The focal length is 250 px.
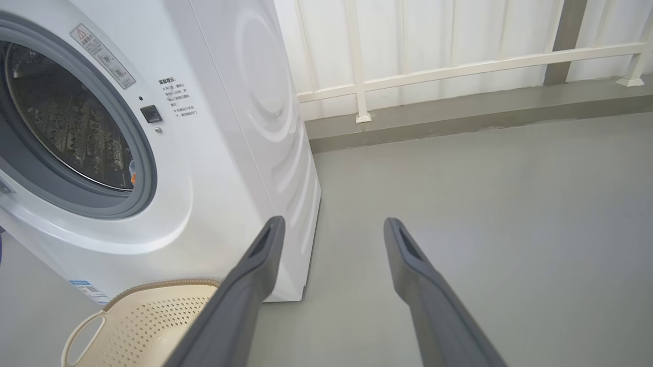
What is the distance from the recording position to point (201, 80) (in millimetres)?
295

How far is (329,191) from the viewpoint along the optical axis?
867 mm

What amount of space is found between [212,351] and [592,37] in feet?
4.79

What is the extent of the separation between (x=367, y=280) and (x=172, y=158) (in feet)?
1.46

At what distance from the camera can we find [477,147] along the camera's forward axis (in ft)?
2.87

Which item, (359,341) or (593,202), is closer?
(359,341)

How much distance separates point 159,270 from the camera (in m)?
0.51

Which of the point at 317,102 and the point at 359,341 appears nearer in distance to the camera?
the point at 359,341

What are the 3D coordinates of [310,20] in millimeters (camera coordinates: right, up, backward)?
(-65, 636, -954)

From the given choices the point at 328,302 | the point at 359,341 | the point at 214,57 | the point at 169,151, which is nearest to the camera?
the point at 214,57

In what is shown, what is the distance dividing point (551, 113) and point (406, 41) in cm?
60.0

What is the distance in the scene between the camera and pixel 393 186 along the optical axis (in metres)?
0.80

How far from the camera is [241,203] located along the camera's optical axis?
1.264ft

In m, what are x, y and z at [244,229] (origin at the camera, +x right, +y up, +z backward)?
(-0.141, -0.077, -0.418)

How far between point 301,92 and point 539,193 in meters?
0.93

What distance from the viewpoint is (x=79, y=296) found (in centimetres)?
70.2

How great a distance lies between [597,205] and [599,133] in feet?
1.31

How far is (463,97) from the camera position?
111.6 cm

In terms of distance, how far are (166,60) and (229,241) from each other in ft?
0.97

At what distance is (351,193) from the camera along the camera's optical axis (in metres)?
0.83

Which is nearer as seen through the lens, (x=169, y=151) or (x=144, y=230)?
(x=169, y=151)

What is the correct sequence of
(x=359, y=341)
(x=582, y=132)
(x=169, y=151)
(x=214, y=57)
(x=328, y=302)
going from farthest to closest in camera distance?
(x=582, y=132) → (x=328, y=302) → (x=359, y=341) → (x=169, y=151) → (x=214, y=57)

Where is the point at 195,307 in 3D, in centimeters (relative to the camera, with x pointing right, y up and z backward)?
(-28.8, -27.0, -53.4)
